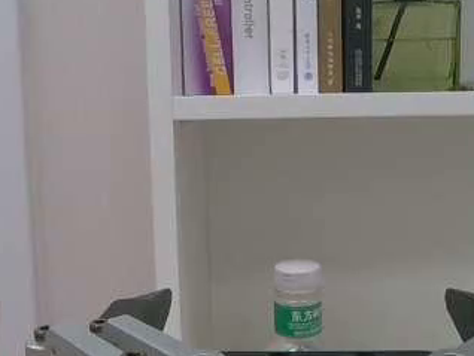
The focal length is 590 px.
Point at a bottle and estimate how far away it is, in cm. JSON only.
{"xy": [298, 277], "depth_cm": 47.6}
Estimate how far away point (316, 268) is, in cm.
48.4
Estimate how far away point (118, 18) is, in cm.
67.3
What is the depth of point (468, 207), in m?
0.698
